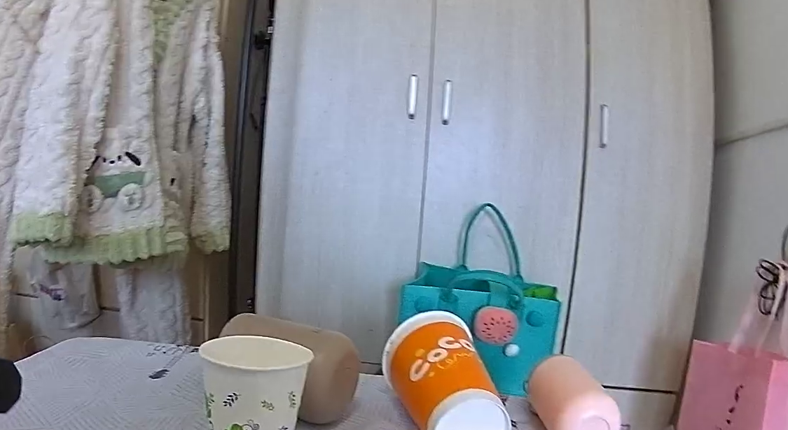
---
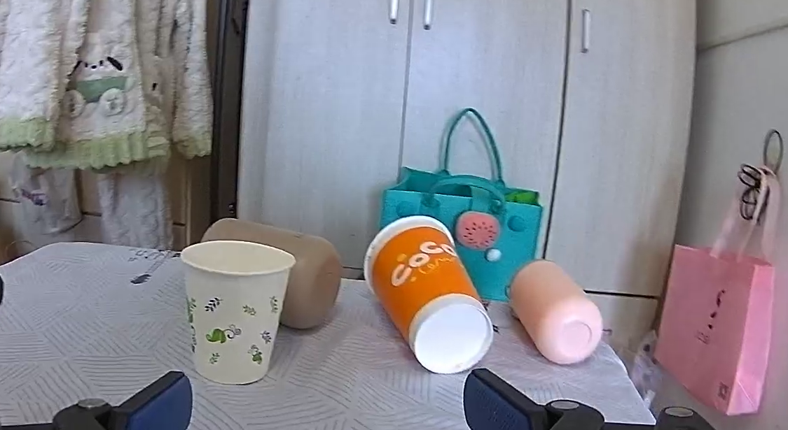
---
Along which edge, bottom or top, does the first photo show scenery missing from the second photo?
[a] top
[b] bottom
[a]
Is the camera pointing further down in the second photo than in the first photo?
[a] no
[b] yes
[b]
